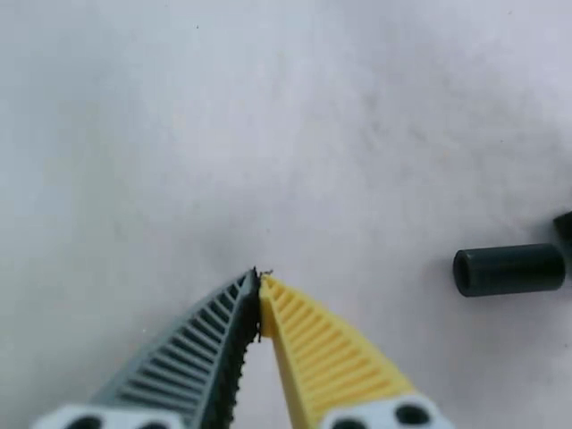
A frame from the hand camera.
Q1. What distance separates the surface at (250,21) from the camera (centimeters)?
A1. about 20.4 centimeters

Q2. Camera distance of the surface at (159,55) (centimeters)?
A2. about 19.8 centimeters

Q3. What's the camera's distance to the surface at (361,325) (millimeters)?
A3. about 160 millimeters

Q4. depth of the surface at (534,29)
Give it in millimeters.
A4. about 201 millimeters

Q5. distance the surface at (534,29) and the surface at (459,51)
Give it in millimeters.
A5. about 41 millimeters

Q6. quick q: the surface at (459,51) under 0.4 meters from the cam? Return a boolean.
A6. true

